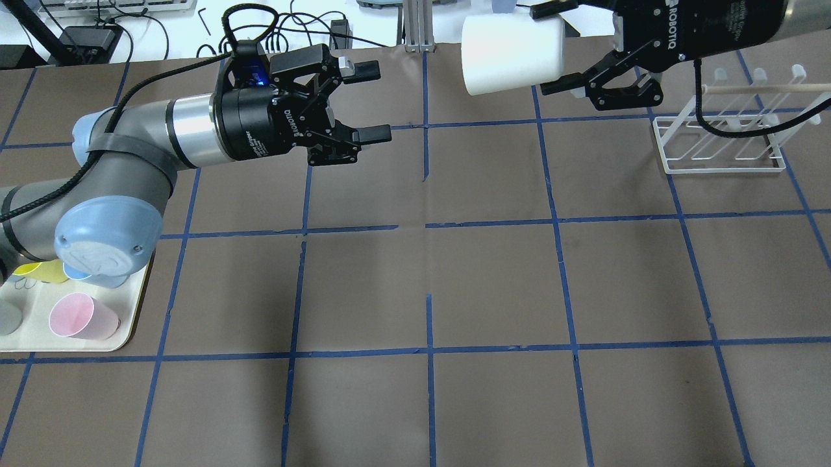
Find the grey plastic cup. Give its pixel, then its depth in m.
(11, 318), 0.829 m
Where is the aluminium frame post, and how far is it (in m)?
(419, 14), 0.973 m
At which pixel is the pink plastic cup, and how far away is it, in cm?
(75, 314), 80.7 cm
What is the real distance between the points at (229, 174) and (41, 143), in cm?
46.9
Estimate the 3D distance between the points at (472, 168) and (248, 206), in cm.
46.5
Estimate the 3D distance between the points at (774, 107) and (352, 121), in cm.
85.7
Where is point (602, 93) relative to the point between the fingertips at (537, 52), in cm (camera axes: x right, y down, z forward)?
6.3, 3.5, 0.8
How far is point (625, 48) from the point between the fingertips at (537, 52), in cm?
7.4
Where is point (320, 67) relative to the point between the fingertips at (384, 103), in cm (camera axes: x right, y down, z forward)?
-5.5, -1.5, -6.7
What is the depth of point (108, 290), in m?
0.859
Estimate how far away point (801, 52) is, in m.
1.006
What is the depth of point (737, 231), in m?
0.843
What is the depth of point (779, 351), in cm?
75.5
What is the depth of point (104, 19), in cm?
127.4
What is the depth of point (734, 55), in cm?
100.7
